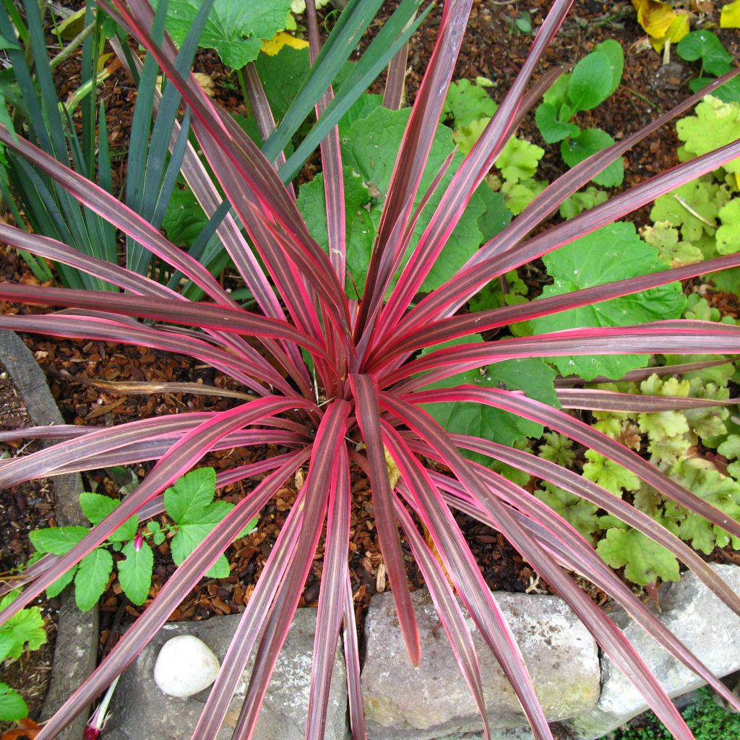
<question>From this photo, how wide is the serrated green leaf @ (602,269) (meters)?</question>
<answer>approx. 0.176 meters</answer>
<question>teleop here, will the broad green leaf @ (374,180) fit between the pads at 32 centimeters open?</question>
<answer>yes</answer>
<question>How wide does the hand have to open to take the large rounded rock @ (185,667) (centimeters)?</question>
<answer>approx. 7.2 centimeters</answer>
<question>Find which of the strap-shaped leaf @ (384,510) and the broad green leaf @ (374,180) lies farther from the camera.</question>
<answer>the broad green leaf</answer>
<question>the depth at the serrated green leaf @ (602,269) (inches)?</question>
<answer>approx. 49.5 inches</answer>
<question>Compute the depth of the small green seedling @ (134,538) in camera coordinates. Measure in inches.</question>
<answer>approx. 39.9 inches</answer>
